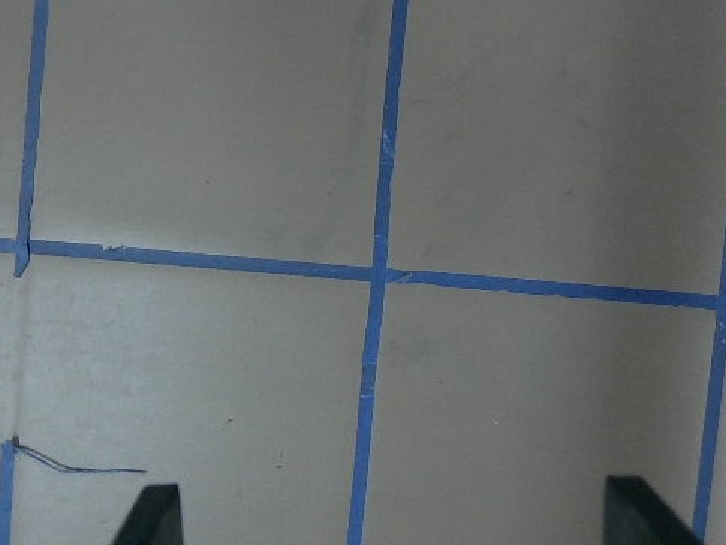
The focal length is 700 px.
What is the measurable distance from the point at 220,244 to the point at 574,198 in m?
0.24

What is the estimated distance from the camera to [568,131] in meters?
0.48

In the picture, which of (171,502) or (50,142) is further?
(50,142)

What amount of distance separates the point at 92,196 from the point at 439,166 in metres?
0.24

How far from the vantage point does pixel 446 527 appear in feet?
1.63

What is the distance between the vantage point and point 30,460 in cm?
48.5

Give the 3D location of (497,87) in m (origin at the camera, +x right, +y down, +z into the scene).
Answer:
(0.091, -0.126, 0.472)

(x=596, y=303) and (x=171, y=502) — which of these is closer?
(x=171, y=502)

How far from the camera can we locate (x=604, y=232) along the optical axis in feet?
1.58

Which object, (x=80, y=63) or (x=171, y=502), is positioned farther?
(x=80, y=63)

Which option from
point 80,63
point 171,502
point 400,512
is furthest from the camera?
point 400,512

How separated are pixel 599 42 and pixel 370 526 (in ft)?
1.21

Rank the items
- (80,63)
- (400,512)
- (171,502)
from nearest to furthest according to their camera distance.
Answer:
(171,502) → (80,63) → (400,512)

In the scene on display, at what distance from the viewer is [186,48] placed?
46.4 cm

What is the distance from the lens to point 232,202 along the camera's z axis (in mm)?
474

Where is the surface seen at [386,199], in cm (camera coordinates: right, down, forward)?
(1.6, -5.0, 47.6)

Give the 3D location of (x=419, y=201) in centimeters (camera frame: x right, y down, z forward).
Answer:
(3.9, -4.9, 47.7)

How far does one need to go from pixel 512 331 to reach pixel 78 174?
31.7cm

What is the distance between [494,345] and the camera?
48.7 centimetres

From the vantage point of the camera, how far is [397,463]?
0.49 metres

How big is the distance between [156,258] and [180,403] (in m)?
0.10

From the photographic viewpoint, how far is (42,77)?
0.46 meters

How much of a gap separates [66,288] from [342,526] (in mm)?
253
